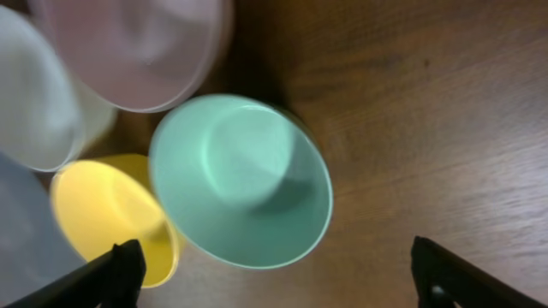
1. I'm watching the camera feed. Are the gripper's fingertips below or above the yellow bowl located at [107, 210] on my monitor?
Below.
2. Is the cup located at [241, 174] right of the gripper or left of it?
Left.
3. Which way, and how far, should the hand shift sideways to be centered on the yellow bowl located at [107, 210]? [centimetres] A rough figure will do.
16cm to the left.
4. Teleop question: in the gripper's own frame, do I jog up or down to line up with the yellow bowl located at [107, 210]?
Down.
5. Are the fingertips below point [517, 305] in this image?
No.
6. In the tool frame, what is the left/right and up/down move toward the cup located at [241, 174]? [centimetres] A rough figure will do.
3cm to the left, then 4cm down.
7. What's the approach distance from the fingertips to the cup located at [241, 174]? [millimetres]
123mm.
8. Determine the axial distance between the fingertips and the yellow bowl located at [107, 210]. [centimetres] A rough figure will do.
15cm.
